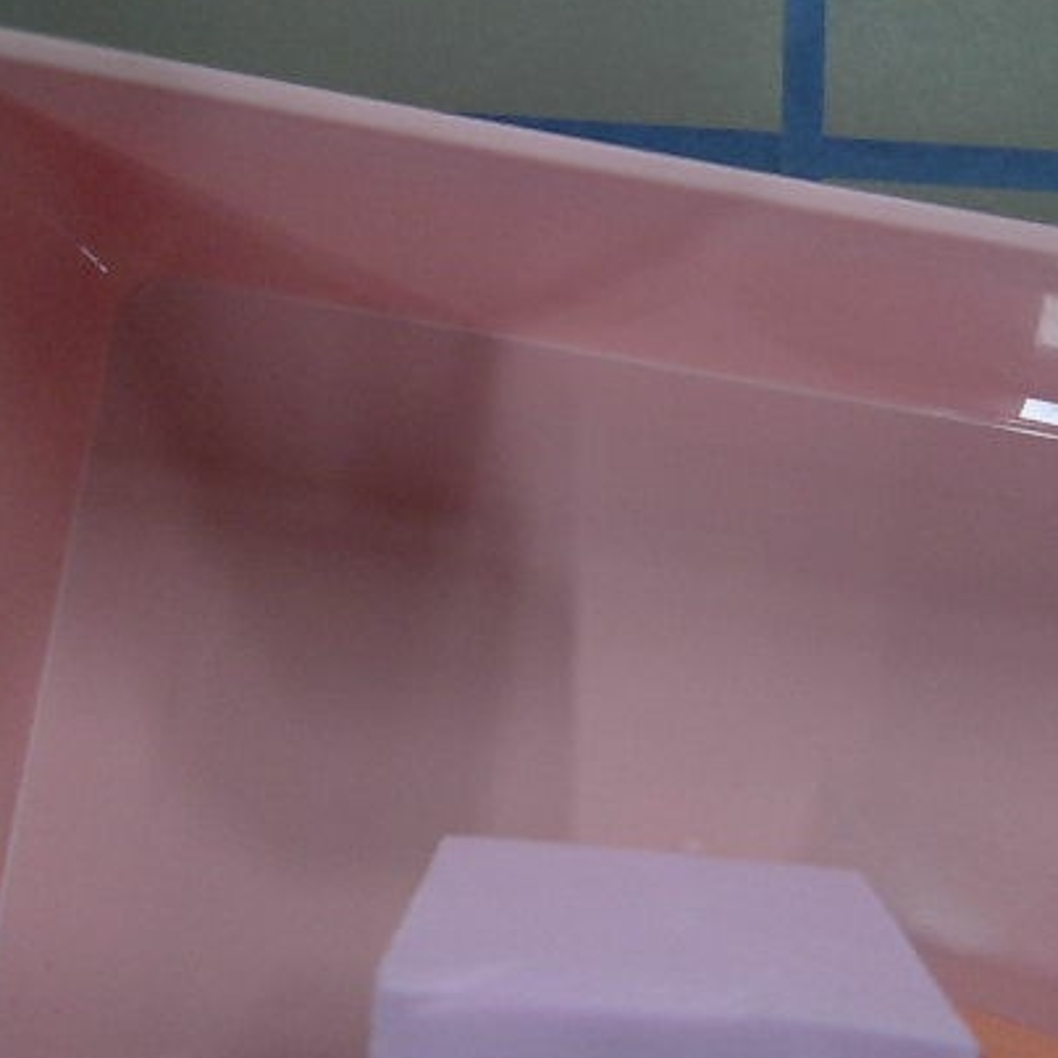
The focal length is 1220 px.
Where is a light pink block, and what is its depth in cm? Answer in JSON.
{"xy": [586, 1004], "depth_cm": 11.5}
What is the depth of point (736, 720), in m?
0.281
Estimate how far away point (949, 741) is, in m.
0.282
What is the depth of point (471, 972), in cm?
11.8
